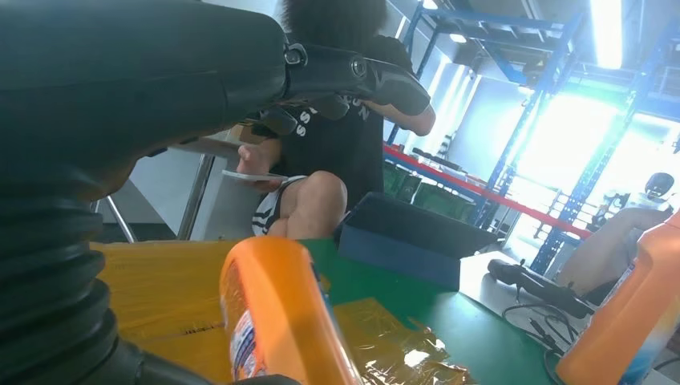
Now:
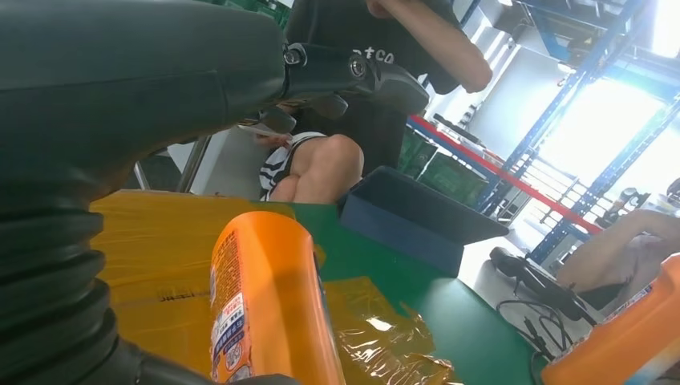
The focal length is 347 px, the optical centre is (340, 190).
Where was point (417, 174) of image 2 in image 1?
[405, 203]
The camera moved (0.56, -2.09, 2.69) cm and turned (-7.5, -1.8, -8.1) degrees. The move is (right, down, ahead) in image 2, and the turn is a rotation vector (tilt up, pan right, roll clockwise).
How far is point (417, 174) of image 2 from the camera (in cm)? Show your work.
Match in image 1: (405, 203)
Lens distortion: small
With the camera's turn undone = (405, 203) rotated by (7.5, 1.8, 8.1) degrees = (417, 167)
Shift in y = 167 - 174 = -7 px, too small to triangulate
Depth ≈ 237.9 cm
